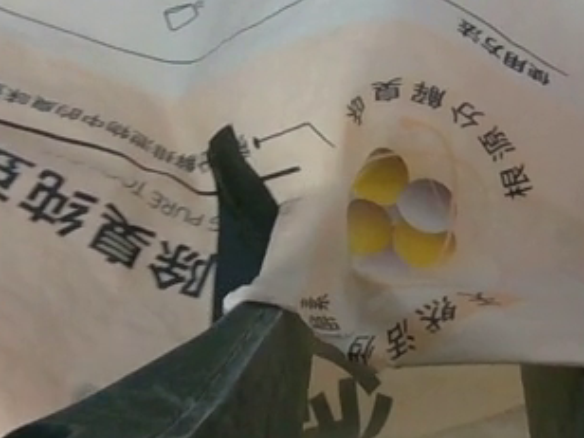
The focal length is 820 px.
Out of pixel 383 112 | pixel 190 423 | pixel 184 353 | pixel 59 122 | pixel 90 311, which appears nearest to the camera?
pixel 190 423

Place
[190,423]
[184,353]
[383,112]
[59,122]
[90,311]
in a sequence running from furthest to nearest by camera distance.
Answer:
[59,122]
[90,311]
[383,112]
[184,353]
[190,423]

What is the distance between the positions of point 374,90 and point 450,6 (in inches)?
0.86

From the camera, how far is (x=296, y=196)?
13.6 centimetres

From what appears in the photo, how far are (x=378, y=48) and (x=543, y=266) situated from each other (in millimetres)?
44

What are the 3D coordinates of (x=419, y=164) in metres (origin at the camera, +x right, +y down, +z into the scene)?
(0.021, -0.009, 0.129)

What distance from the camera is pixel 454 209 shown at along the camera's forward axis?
0.417 feet

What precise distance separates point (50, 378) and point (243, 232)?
0.134 ft

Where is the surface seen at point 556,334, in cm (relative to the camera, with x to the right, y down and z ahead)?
(3.4, 1.5, 10.3)

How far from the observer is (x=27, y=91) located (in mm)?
180

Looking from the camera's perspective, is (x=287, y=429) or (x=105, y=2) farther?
(x=105, y=2)

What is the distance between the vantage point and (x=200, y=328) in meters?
0.155

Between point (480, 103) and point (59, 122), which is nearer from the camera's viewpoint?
point (480, 103)

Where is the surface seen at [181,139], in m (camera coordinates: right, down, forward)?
(-0.022, -0.017, 0.173)

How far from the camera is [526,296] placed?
116 mm

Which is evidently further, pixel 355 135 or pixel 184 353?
pixel 355 135

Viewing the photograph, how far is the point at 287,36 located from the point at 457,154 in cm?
4.2

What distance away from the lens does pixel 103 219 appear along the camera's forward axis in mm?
161

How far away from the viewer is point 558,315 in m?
0.108

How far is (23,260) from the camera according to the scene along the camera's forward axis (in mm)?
156

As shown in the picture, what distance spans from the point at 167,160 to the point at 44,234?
0.028 metres

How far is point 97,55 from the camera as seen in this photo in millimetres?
188
